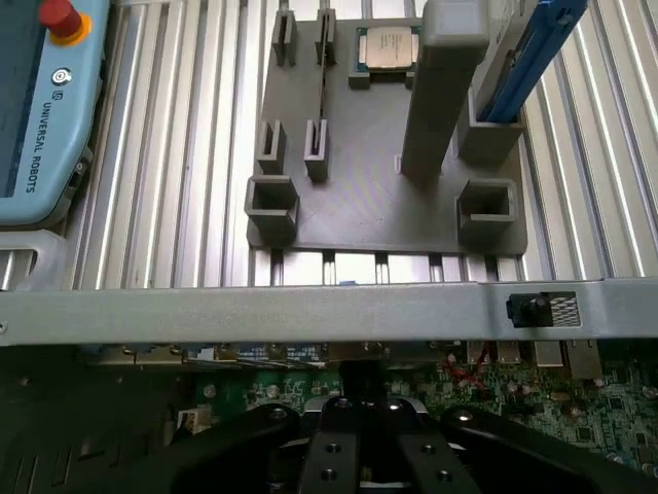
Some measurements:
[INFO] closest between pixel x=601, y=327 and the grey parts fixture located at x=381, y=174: Pixel x=601, y=327.
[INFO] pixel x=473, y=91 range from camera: 29.4 cm.
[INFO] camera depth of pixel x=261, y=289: 12.3 cm.
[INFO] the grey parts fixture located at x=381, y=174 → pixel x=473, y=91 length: 8.9 cm.
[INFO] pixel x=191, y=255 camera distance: 31.1 cm.
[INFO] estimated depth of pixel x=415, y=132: 25.9 cm.
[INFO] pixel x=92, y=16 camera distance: 35.8 cm.
